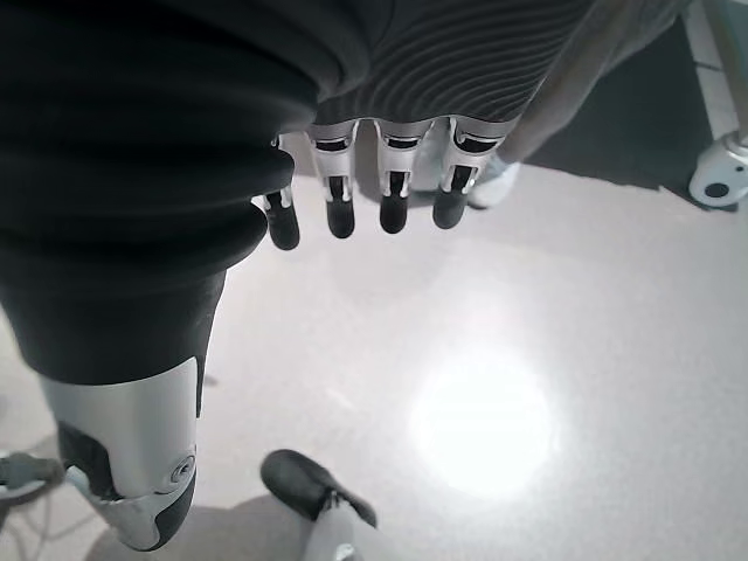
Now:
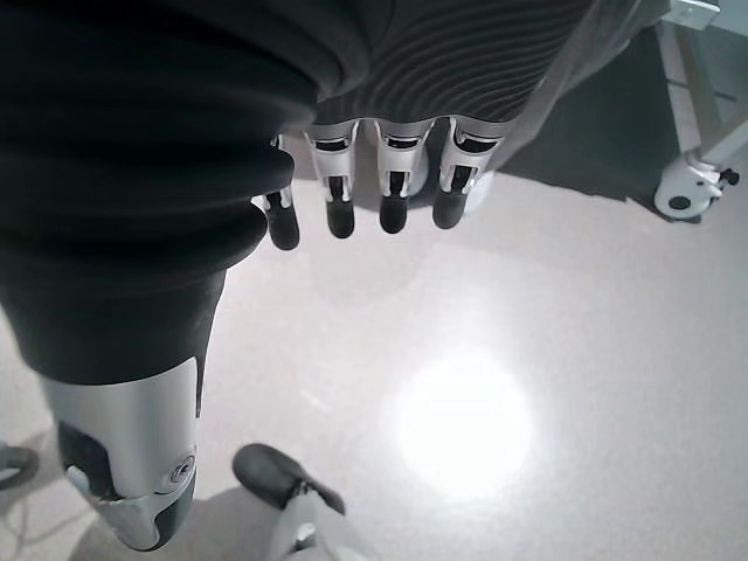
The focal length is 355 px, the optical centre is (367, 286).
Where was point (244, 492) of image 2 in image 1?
[273, 501]
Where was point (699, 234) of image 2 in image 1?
[738, 223]
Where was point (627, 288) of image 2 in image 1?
[663, 281]
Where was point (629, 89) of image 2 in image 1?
[656, 73]
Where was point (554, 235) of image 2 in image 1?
[585, 227]
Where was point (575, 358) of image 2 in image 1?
[612, 356]
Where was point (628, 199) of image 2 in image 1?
[661, 188]
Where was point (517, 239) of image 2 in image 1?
[546, 232]
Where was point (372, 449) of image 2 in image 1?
[402, 454]
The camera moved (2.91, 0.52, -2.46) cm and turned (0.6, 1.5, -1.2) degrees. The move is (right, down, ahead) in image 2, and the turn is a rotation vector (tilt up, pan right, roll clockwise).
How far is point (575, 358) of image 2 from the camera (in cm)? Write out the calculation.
Same point in image 1: (612, 356)
Lens distortion: small
Without the rotation = (612, 356) rotated by (-0.6, -1.5, 1.2) degrees = (598, 364)
Parallax in x = 598 − 575 = 23 px
Pixels from centre = 598 − 367 = 231 px
Depth = (focal length × move right − pixels from centre × move ahead) / parallax = (355 × 2.91 − 231 × (-2.46)) / 23 = (1033.05 − (-568.26)) / 23 = 1601.31 / 23 = 69.6 cm
